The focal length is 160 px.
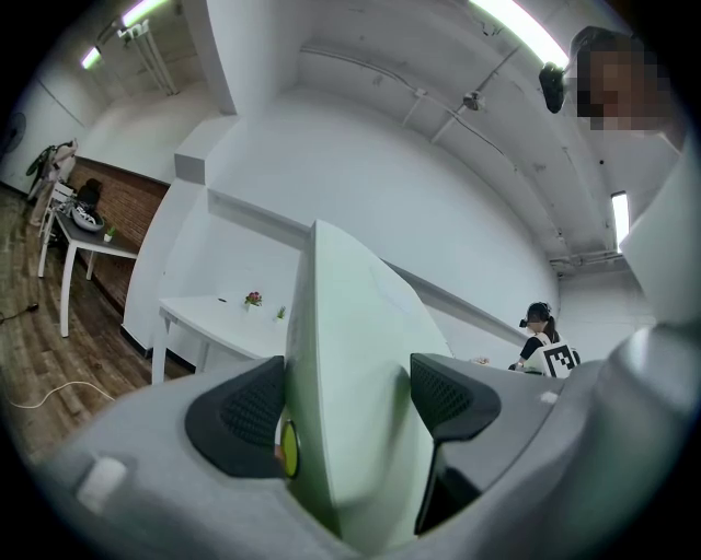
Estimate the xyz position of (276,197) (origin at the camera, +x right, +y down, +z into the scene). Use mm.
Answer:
(-572, -618, 1131)

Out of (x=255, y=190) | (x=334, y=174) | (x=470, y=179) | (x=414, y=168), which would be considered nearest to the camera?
(x=255, y=190)

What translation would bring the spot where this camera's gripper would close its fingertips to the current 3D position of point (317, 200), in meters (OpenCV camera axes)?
(-0.272, -0.653, 1.088)

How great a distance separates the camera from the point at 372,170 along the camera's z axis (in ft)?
4.381

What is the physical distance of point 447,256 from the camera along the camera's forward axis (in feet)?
4.706

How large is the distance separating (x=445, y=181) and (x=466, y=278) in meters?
1.085

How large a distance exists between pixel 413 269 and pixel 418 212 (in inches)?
21.42

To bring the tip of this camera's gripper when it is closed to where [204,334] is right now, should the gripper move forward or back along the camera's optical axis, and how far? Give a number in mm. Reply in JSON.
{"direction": "forward", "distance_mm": 471}

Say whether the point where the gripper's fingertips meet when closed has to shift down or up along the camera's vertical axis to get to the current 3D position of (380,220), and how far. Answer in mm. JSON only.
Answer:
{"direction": "up", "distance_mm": 526}

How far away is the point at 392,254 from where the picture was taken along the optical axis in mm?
1298

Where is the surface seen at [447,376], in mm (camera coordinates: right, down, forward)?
(39, 41, 56)

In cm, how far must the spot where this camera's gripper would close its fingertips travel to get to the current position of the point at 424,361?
4.7

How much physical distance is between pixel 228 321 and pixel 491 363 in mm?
2968

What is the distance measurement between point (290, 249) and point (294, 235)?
0.126 metres

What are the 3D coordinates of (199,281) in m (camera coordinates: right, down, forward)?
(-1.256, 0.032, 1.090)

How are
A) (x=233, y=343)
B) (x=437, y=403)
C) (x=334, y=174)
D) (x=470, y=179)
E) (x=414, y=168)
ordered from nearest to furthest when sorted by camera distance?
(x=437, y=403), (x=233, y=343), (x=334, y=174), (x=414, y=168), (x=470, y=179)

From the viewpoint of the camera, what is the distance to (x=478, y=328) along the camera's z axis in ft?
5.588

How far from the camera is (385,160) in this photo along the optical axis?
1377mm

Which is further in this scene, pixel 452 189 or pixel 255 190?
pixel 452 189

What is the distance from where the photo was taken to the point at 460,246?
1486 mm

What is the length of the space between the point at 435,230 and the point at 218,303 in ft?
6.247

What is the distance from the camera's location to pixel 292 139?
119.7 cm

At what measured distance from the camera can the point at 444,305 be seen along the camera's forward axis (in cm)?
159.7

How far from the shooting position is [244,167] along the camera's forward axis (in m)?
1.086

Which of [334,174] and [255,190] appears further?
[334,174]

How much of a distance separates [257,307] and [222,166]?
4.101 feet

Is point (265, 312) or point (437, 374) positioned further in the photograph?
point (265, 312)
